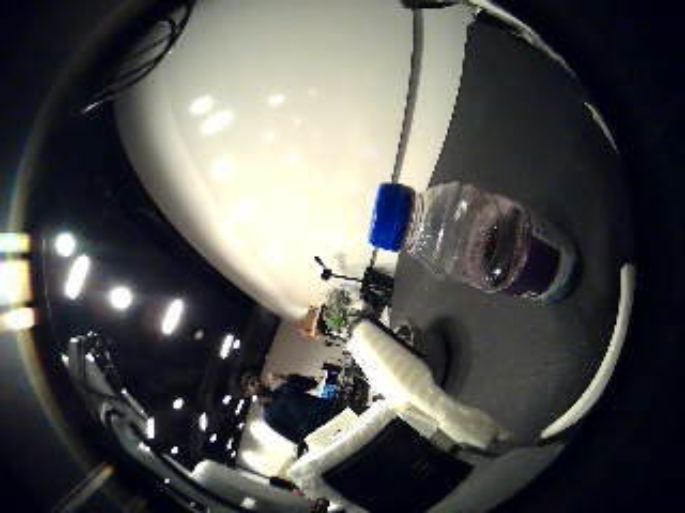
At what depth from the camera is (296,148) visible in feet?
2.112

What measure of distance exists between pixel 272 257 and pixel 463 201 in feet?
5.806

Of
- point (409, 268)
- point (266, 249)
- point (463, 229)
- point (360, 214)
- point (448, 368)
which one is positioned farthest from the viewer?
point (266, 249)

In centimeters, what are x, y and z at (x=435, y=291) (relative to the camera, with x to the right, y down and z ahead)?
(24.2, 10.2, 38.7)

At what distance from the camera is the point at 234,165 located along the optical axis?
797 millimetres

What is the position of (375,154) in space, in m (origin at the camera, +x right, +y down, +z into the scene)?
(0.133, -0.387, 0.588)

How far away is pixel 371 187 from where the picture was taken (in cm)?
71.6

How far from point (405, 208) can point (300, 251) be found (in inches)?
53.35

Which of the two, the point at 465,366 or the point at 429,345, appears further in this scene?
the point at 429,345

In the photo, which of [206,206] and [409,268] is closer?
[409,268]

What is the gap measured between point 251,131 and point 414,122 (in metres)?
0.706

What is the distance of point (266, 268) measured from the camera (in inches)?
77.43

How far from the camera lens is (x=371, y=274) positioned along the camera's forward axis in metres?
1.284

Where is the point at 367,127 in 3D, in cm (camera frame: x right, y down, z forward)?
(9.1, -45.6, 50.4)

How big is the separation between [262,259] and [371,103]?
179.3cm

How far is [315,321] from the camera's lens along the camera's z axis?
7.853 feet

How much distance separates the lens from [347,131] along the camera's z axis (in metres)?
0.536

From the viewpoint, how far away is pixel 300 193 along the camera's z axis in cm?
86.3

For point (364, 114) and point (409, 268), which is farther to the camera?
point (409, 268)

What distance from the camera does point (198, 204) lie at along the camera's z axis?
126.0 cm

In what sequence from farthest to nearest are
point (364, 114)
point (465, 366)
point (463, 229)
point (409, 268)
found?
point (409, 268), point (364, 114), point (465, 366), point (463, 229)

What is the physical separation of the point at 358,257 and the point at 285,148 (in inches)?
33.72

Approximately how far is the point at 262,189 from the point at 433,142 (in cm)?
92.2
